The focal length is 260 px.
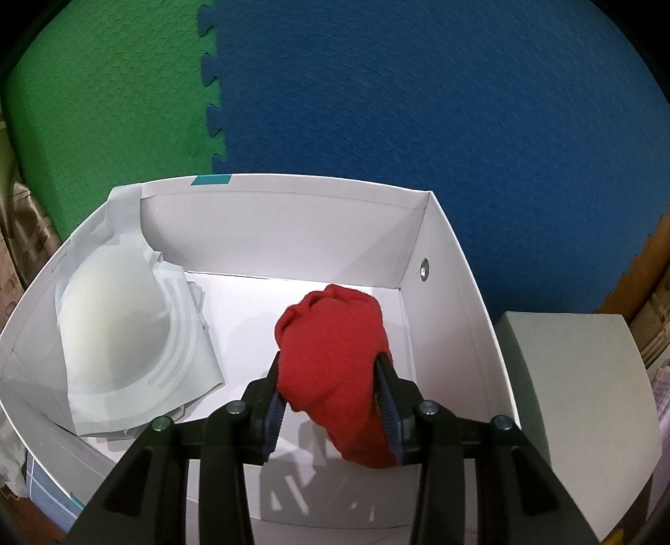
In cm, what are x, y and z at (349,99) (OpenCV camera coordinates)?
(2.0, -20.6, 22.3)

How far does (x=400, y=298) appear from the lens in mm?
245

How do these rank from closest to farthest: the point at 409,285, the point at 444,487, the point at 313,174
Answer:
the point at 444,487 < the point at 409,285 < the point at 313,174

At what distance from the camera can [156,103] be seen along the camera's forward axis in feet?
0.696

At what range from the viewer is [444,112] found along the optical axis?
0.217 m

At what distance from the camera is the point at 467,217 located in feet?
1.054

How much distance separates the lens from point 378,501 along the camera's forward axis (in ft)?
0.439

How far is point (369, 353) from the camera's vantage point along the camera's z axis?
0.104 metres

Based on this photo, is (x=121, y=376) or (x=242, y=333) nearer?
(x=121, y=376)

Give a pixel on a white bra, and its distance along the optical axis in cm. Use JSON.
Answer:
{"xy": [122, 327], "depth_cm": 13.8}

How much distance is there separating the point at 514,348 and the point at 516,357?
14mm

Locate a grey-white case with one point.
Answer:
(577, 398)

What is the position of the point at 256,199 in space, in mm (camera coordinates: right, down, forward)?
(-60, -73, 192)

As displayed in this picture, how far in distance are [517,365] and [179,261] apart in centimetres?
42.0

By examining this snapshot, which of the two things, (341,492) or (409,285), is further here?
(409,285)

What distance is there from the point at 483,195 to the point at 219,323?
35.4 cm

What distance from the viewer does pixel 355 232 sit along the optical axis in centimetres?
21.0

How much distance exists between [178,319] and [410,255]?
205 mm

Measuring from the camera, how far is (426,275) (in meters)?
0.184
